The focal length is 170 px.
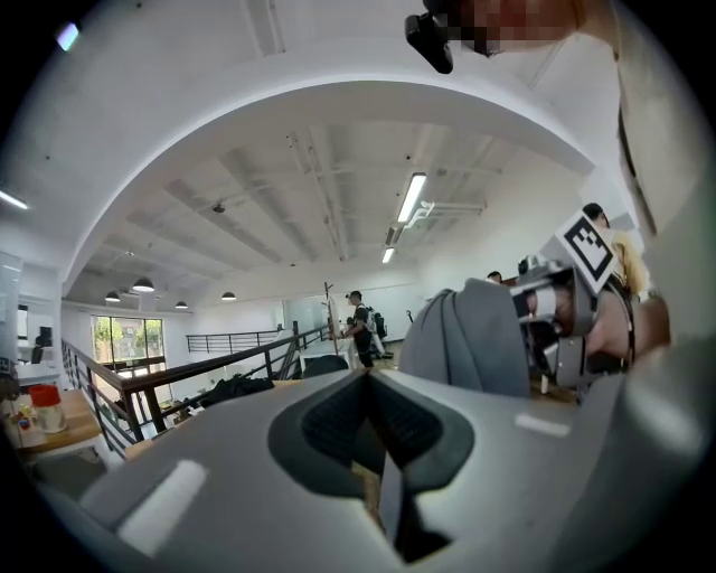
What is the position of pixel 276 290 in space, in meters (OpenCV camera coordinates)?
(-3.329, 0.159, 6.177)

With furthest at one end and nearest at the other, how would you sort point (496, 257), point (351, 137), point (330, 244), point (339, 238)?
point (330, 244)
point (339, 238)
point (496, 257)
point (351, 137)

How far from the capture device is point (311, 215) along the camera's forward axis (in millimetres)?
3714

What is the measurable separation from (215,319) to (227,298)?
6.572 feet

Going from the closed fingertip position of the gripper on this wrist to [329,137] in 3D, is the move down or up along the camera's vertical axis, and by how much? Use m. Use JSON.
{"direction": "up", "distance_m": 2.031}

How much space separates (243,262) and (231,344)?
11.734 ft

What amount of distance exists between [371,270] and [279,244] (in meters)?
3.341

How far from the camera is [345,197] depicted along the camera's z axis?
3.101 m

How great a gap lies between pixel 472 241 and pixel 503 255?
0.876 m

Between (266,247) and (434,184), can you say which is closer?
(434,184)

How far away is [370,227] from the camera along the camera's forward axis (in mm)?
4371

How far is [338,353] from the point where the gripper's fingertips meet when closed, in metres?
2.394

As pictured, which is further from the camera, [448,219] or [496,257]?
[448,219]

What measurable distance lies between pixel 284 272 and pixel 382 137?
5711 mm

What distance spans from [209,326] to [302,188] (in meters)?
7.293

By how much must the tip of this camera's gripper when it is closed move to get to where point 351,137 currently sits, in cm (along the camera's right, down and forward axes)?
(-14.8, -207.3, 173.0)

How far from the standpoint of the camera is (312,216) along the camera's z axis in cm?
376.8

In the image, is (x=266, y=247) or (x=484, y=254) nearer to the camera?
(x=484, y=254)

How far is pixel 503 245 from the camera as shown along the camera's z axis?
2340 millimetres

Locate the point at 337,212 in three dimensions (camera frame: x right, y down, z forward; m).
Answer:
(-0.526, -1.575, 3.380)

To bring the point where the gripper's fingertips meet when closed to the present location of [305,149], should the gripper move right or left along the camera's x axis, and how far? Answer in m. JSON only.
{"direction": "left", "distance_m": 0.739}

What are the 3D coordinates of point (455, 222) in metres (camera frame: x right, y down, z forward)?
(2.221, -1.527, 3.568)

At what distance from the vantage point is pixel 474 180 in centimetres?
236.0

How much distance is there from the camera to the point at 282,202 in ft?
10.090

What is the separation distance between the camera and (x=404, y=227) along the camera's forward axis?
10.505 ft

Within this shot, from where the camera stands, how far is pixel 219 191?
7.679 feet

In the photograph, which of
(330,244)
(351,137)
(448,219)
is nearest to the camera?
(351,137)
